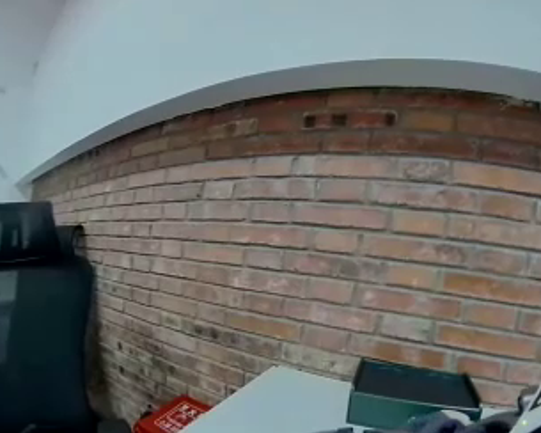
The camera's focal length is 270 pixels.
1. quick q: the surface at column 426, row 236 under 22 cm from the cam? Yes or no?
no
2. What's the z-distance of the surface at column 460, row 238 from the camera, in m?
0.458 m
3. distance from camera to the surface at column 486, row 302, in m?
0.403 m
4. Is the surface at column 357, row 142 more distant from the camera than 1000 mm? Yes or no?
no
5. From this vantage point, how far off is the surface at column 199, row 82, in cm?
71.3 cm
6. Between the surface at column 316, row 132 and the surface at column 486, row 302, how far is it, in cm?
56.0 cm
